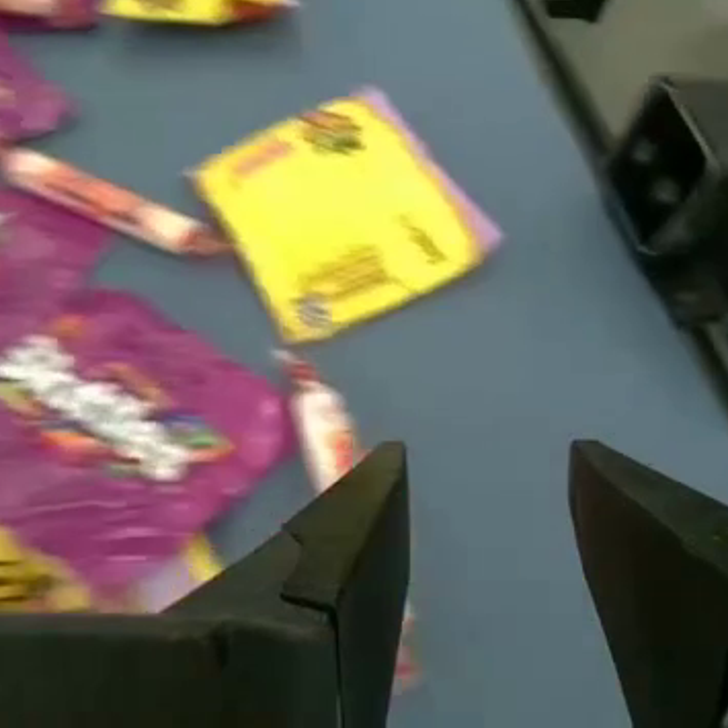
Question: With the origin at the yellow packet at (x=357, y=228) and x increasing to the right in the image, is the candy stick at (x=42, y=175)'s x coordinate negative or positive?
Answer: negative

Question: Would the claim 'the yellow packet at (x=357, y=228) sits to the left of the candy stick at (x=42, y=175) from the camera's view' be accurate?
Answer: no

